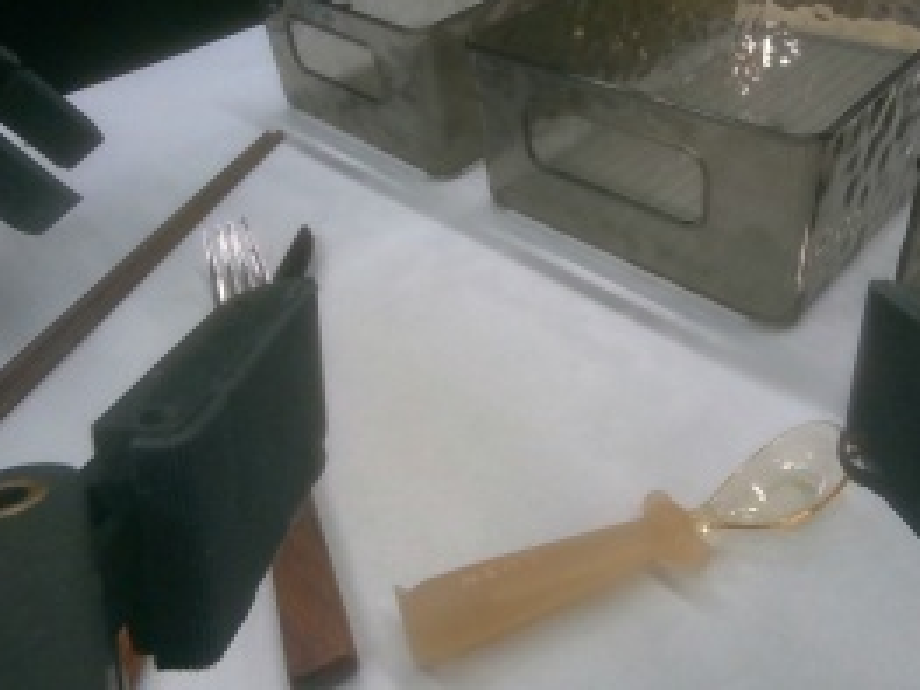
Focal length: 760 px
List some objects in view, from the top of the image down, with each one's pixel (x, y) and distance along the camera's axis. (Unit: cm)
- spoon with beige handle: [453, 614]; 18.3 cm
- fork with wooden handle: [320, 649]; 18.2 cm

